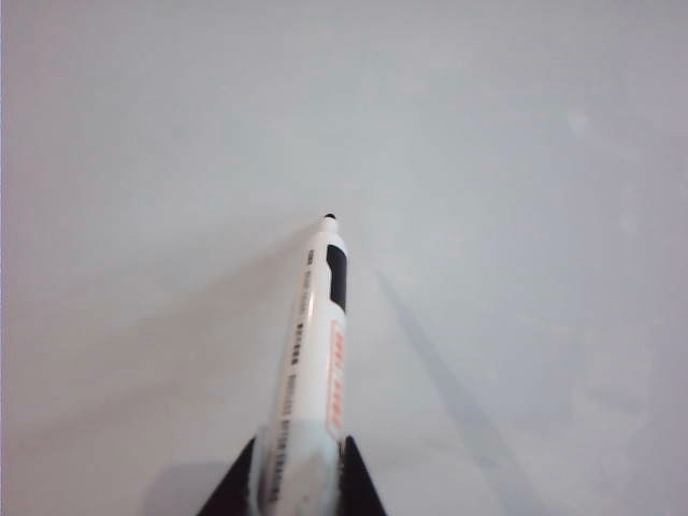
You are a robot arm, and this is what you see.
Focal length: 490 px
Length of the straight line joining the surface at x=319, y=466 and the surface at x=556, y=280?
132 millimeters
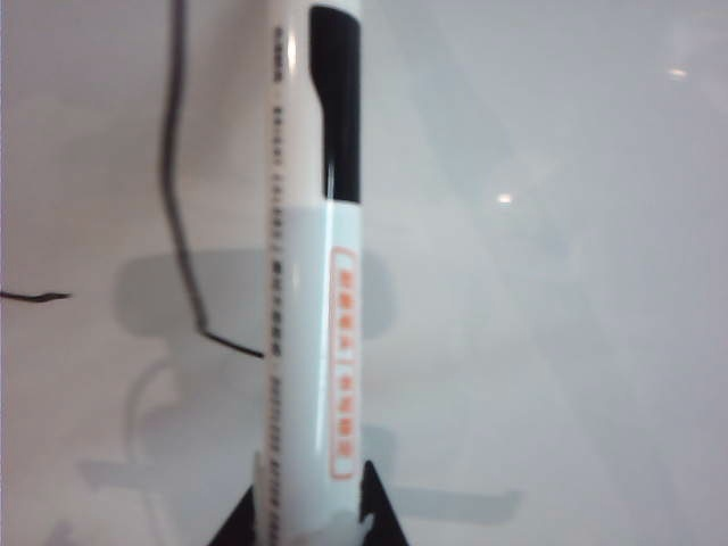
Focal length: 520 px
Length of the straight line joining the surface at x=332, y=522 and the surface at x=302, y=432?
14 millimeters
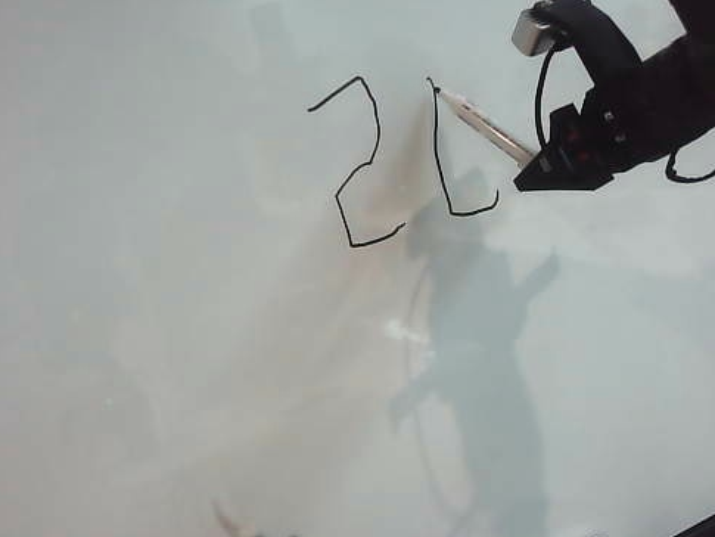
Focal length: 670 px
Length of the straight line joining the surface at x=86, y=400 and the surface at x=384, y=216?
288 millimeters
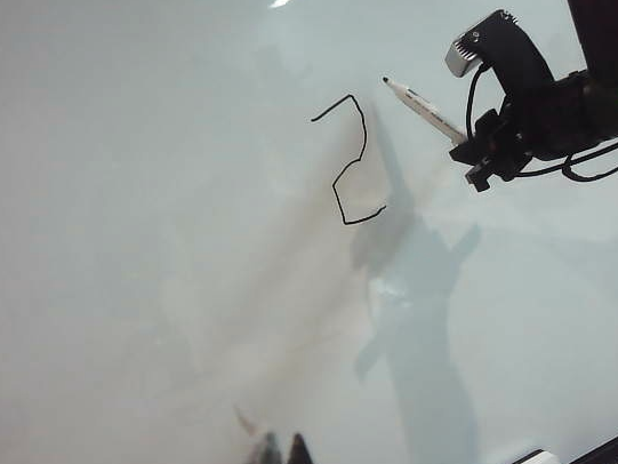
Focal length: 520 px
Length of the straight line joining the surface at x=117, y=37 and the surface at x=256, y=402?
397 millimeters
